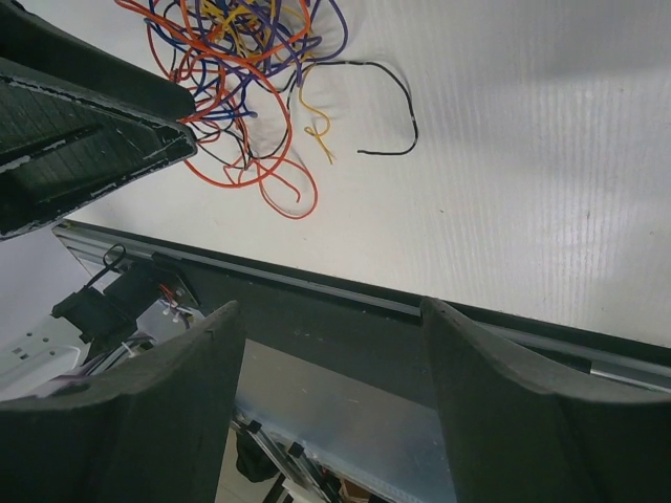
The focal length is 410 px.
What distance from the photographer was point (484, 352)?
92mm

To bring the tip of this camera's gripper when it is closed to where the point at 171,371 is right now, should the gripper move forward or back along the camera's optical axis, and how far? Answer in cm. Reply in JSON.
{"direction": "back", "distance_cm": 6.5}

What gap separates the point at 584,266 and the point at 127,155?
23.6 centimetres

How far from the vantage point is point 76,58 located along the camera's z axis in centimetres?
18.7

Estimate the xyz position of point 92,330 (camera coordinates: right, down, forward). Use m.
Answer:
(-0.312, 0.094, 0.518)

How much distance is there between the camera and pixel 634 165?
180mm

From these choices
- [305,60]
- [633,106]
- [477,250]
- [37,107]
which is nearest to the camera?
[37,107]

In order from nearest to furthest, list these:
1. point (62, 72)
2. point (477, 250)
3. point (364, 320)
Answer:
point (62, 72)
point (477, 250)
point (364, 320)

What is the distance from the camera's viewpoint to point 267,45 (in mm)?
233

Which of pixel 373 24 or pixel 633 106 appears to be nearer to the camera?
pixel 633 106

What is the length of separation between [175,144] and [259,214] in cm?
19.8

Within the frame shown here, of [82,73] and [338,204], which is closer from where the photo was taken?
[82,73]

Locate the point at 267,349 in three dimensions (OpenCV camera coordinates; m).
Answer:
(-0.096, 0.129, 0.572)

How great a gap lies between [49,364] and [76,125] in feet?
1.423

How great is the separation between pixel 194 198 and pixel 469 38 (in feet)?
1.005

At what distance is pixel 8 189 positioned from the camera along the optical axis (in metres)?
0.154

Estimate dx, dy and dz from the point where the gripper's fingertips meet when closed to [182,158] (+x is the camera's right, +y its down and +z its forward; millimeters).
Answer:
(-63, -59, 22)

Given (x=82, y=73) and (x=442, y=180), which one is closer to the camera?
(x=82, y=73)

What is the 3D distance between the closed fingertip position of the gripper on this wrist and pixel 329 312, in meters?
0.262

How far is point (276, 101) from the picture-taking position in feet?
0.876

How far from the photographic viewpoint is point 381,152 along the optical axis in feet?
0.818

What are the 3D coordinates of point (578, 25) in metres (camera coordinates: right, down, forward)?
(0.095, -0.091, 0.159)

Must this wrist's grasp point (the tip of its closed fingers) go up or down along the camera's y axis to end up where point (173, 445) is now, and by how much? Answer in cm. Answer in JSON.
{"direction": "down", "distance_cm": 2.2}

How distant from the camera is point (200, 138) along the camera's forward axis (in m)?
0.335

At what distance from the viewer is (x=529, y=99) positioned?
0.185 meters

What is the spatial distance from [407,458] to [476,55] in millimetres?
534

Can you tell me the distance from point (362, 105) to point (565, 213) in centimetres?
12.5
